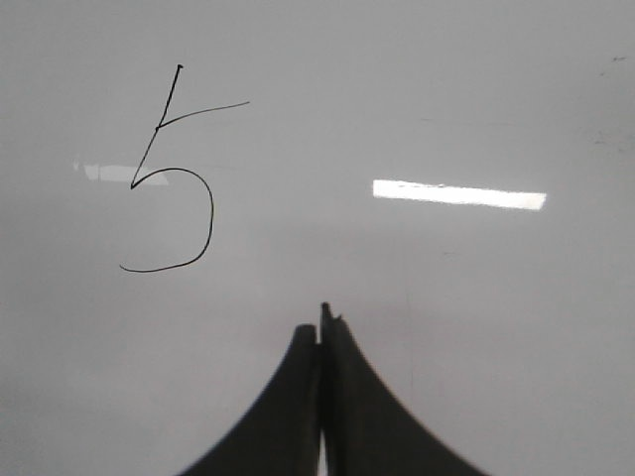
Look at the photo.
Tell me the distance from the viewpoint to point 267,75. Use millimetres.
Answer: 396 mm
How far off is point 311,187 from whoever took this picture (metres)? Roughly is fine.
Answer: 0.39 m
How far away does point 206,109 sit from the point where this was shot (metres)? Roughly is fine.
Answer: 0.41 m
